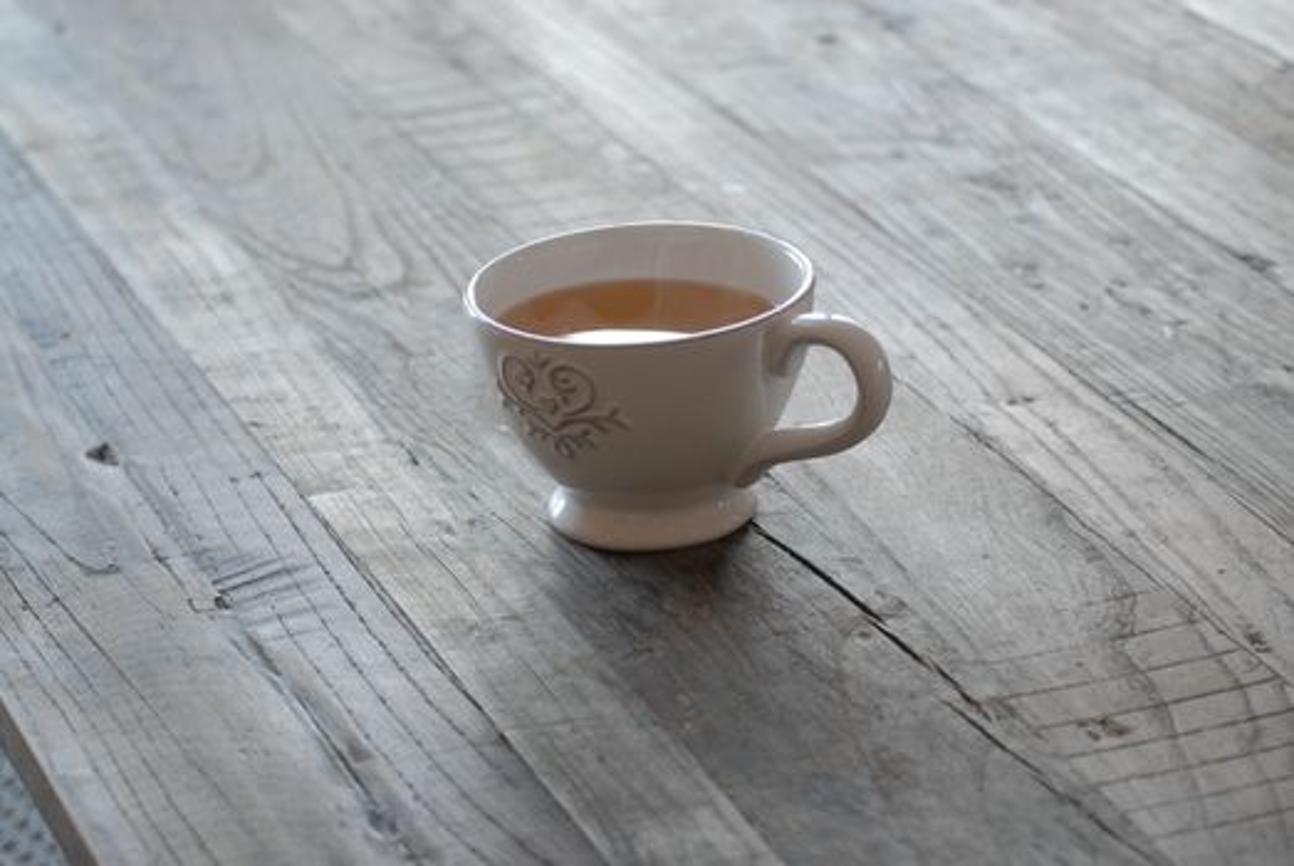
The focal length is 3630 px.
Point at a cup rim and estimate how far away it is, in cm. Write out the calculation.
Position in the image: (659, 342)
Endpoints: (463, 295), (815, 273)
Apparent size = √((815 - 463)² + (295 - 273)²) = 353 px
Actual size ≈ 10.8 cm
Depth = focal length × actual size / apparent size = 3630 × 10.8 / 353 = 111.1 cm
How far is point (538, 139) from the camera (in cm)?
151.3
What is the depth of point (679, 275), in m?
1.154
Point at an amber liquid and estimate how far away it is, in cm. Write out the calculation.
Position in the image: (634, 310)
Endpoints: (501, 317), (770, 305)
Apparent size = √((770 - 501)² + (317 - 305)²) = 269 px
Actual size ≈ 8.5 cm
Depth = focal length × actual size / apparent size = 3630 × 8.5 / 269 = 114.7 cm
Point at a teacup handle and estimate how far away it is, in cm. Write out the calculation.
Position in the image: (825, 431)
Endpoints: (743, 486), (862, 327)
Apparent size = √((862 - 743)² + (486 - 327)²) = 199 px
Actual size ≈ 6.0 cm
Depth = focal length × actual size / apparent size = 3630 × 6.0 / 199 = 109.4 cm
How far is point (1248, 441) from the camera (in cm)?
118.4
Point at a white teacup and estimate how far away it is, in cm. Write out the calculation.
Position in the image: (669, 392)
Endpoints: (501, 382), (886, 382)
Apparent size = 886 - 501 = 385 px
Actual size ≈ 11.8 cm
Depth = focal length × actual size / apparent size = 3630 × 11.8 / 385 = 111.3 cm
